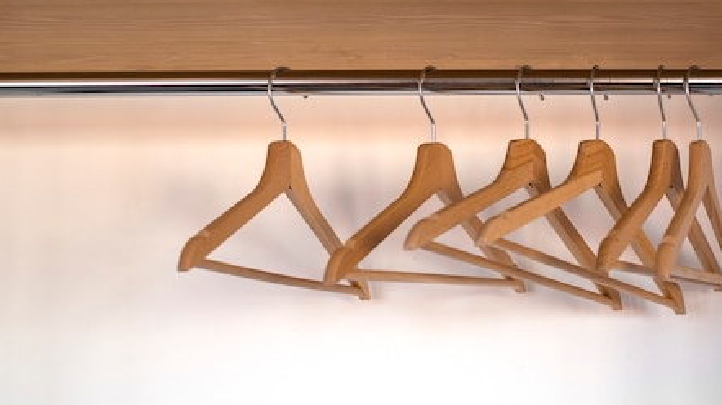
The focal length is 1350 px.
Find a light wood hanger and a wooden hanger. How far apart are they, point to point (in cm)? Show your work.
Light wood hanger: pixel (579, 183), depth: about 144.2 cm
Wooden hanger: pixel (503, 186), depth: about 145.9 cm
Difference in the image plane: about 7.9 cm
Depth difference = 145.9 - 144.2 = 1.7 cm
Total distance = sqrt(difference in the image plane^2 + depth difference^2) = sqrt(7.9^2 + 1.7^2) = 8.1 cm
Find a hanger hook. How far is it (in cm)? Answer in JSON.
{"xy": [423, 102], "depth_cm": 154.5}
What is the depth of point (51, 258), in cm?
184.0
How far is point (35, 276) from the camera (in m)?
1.837
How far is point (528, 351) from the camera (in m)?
1.788
